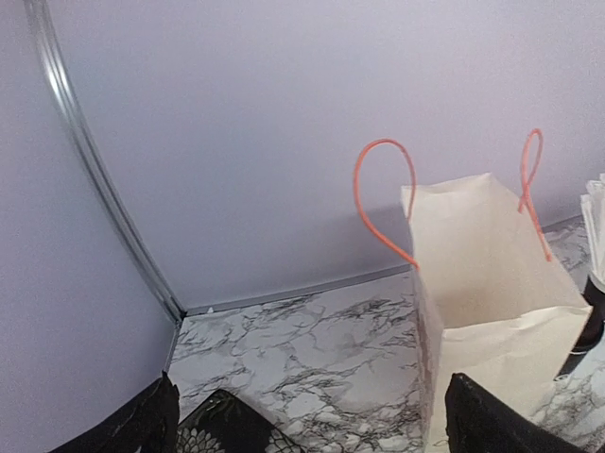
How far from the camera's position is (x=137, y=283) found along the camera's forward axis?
59.7cm

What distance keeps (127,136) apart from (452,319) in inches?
24.74

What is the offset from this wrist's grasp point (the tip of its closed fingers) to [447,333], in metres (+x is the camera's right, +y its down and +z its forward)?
(0.086, 0.010, 0.087)

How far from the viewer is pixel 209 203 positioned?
566 millimetres

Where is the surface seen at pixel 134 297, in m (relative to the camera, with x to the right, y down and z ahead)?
(-0.352, 0.131, 0.573)

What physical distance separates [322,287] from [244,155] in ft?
0.998

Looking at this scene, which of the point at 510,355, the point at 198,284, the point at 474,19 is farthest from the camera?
the point at 198,284

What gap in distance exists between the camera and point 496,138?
0.512m

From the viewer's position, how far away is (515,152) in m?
0.525

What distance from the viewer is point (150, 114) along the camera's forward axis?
47.5 centimetres

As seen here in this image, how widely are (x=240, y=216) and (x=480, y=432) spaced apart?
0.550 m

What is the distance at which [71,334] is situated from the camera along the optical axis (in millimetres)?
379

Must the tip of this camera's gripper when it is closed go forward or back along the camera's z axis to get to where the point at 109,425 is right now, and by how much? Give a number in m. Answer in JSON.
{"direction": "back", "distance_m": 0.033}

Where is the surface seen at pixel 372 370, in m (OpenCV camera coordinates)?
(0.099, 0.211, 0.453)

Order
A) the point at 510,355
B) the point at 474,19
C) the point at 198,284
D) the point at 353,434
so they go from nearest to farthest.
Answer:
the point at 510,355, the point at 353,434, the point at 474,19, the point at 198,284

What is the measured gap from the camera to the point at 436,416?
247 millimetres

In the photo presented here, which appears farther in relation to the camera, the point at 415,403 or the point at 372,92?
the point at 372,92

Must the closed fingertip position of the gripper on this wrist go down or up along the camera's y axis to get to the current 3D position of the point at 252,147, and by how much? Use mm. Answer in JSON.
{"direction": "up", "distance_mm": 196}

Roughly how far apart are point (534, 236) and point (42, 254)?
24.04 inches

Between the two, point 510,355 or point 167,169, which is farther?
point 167,169

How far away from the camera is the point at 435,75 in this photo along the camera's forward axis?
1.502 ft

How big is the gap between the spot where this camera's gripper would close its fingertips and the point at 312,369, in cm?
42.3

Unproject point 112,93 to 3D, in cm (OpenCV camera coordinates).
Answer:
(-34.0, -24.3, 44.8)

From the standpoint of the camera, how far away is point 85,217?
481 millimetres

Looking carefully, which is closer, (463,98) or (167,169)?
(463,98)

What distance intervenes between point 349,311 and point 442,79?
0.443 metres

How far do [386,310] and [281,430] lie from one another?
278 mm
